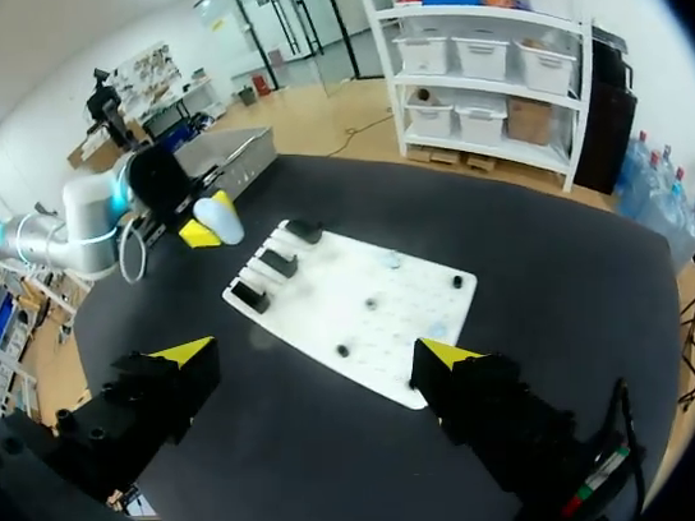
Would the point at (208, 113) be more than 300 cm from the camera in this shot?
yes
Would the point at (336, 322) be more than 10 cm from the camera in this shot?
yes
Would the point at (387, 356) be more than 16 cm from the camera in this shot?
yes
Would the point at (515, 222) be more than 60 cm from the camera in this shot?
no
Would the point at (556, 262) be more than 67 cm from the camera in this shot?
no
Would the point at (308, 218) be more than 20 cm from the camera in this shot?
yes
